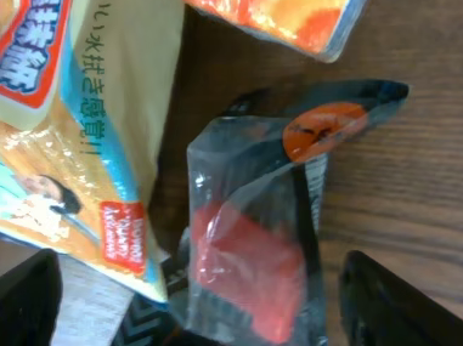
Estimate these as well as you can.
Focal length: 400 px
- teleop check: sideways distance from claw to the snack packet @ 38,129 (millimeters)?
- left 52 mm
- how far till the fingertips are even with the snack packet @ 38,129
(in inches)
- approximately 1.7 in
